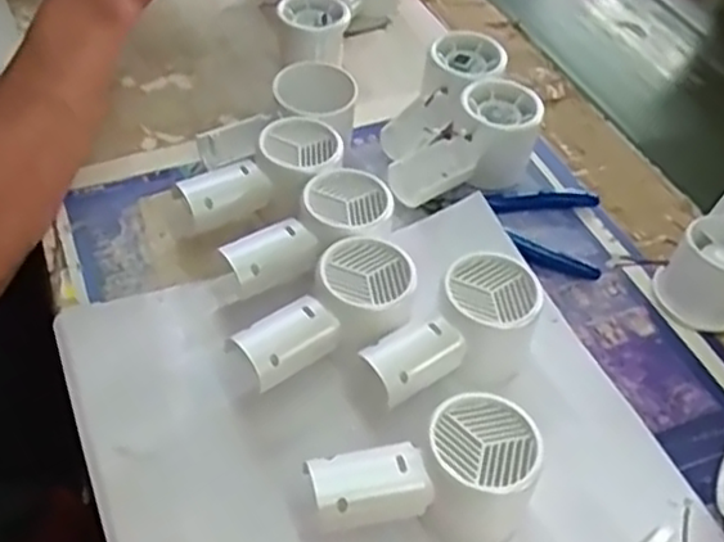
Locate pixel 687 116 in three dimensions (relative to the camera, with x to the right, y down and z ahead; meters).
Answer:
(0.286, -0.136, 0.735)

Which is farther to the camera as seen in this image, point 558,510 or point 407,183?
point 407,183

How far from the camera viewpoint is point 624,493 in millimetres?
446

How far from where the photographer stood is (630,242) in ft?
1.886

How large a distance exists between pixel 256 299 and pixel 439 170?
165 mm

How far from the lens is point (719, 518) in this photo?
0.442m

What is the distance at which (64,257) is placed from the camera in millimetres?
509

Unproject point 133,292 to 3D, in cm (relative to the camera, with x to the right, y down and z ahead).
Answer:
(-14.2, 1.3, 50.2)

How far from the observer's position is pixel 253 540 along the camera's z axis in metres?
0.404

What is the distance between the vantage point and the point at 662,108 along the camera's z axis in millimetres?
733

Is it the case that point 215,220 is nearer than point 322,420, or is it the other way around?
point 322,420

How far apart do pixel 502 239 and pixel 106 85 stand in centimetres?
32.7

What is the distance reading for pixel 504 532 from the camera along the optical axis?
0.418 metres

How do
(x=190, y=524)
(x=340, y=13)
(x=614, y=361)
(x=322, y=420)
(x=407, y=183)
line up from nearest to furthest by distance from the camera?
(x=190, y=524), (x=322, y=420), (x=614, y=361), (x=407, y=183), (x=340, y=13)

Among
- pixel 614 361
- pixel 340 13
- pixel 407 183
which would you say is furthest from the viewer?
pixel 340 13

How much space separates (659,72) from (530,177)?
0.227 metres

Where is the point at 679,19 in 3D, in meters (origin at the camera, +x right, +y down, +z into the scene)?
(0.302, -0.240, 0.795)

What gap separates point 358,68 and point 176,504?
0.410 metres

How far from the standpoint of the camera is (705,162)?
69.0 cm

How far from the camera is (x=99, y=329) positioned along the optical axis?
1.566ft

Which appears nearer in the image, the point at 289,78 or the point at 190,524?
the point at 190,524

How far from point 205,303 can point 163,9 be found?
0.333m

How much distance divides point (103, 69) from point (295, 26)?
151 millimetres
